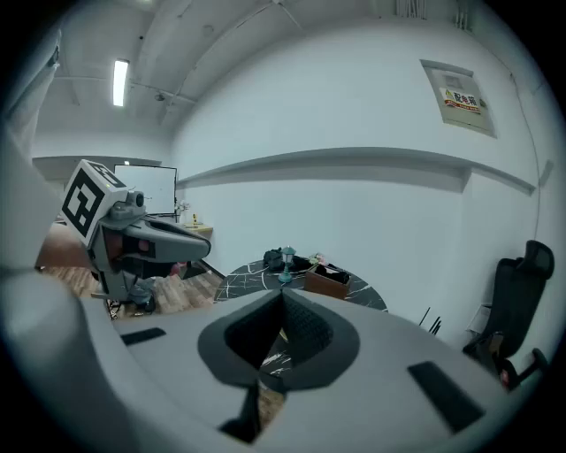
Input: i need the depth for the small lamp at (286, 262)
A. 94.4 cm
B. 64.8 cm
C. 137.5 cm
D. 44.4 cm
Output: B
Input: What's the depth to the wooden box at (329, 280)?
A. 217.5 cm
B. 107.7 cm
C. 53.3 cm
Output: C
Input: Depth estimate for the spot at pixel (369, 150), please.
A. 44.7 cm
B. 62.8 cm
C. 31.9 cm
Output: B
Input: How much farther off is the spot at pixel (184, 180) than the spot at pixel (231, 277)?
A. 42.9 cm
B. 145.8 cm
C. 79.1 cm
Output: B
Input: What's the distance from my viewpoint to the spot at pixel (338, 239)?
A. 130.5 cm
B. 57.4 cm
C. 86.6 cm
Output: C
